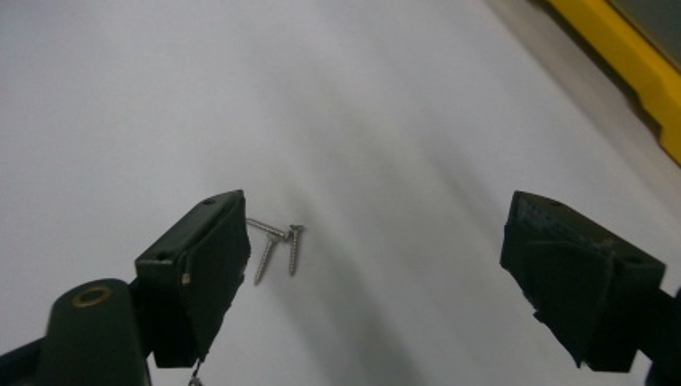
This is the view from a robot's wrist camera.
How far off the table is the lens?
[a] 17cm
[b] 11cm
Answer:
a
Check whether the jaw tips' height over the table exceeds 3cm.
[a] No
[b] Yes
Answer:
b
